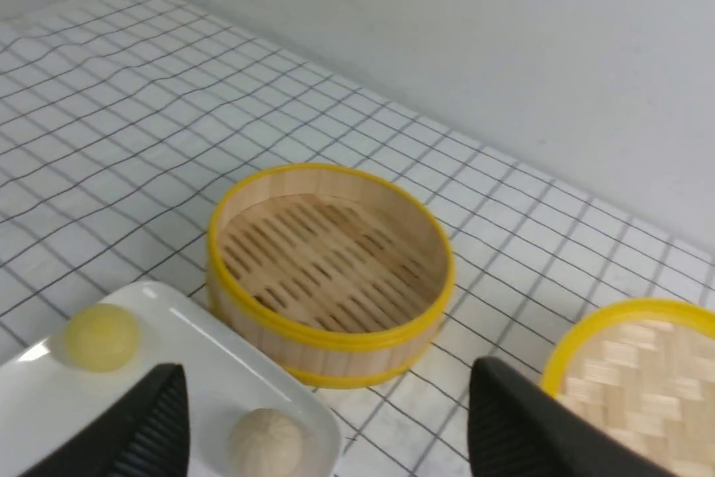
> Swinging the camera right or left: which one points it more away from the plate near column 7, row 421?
right
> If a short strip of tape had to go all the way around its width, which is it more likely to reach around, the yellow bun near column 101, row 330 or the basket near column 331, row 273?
the yellow bun
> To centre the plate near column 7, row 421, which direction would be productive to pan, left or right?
left
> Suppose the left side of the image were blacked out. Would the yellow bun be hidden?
yes
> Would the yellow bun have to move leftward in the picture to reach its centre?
no
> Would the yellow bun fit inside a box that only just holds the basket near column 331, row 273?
yes
